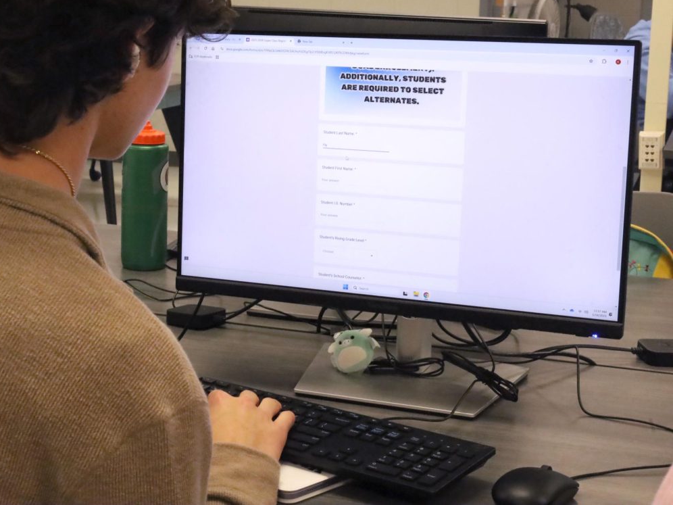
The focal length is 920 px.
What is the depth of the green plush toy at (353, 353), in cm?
122.9
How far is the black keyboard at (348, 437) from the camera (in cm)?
97.9
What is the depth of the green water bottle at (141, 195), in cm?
163.7
